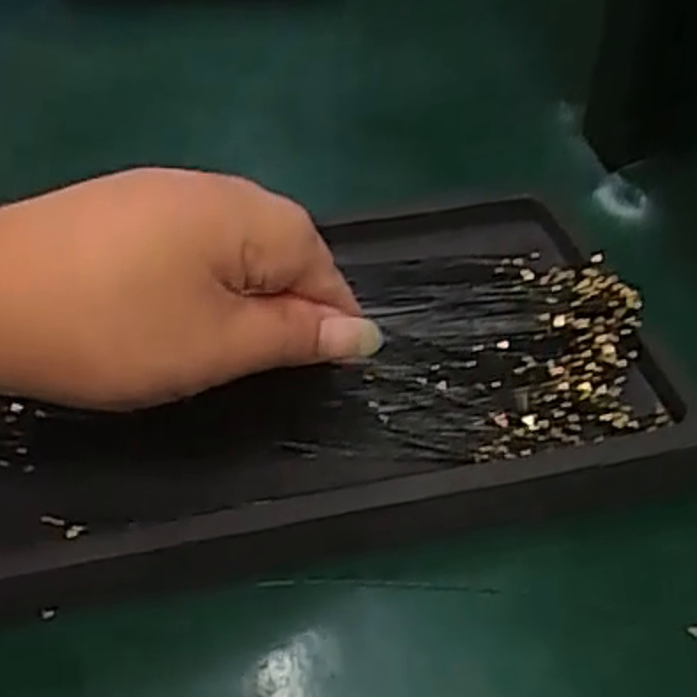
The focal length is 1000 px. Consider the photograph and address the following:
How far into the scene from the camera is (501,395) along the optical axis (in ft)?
1.078

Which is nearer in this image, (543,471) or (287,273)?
(287,273)

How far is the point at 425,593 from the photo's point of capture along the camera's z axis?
293 mm

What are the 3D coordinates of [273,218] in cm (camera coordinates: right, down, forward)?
(-2.0, -3.4, 26.9)

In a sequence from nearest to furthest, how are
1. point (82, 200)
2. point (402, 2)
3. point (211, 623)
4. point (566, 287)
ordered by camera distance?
point (82, 200) < point (211, 623) < point (566, 287) < point (402, 2)

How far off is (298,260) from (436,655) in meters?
0.116

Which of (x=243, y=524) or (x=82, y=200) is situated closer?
(x=82, y=200)

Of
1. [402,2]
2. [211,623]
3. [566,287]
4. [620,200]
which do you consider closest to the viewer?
[211,623]

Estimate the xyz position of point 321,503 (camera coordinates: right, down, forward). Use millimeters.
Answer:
(-8, 47, 299)

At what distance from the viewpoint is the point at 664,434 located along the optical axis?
309 millimetres

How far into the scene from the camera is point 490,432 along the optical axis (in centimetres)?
32.1

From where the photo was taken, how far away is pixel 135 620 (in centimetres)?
28.9

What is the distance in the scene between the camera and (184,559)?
289 millimetres

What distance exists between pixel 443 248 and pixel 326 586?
0.156 metres

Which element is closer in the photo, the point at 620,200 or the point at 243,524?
the point at 243,524

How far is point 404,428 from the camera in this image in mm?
324

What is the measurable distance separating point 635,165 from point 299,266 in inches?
8.63

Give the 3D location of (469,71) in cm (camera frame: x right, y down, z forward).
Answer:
(6.4, -14.6, 54.6)

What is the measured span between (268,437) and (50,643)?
9.0cm

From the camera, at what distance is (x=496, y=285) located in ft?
1.203

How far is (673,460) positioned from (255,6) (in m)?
0.408

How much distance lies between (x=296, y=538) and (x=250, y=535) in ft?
0.045

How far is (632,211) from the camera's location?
0.424 m
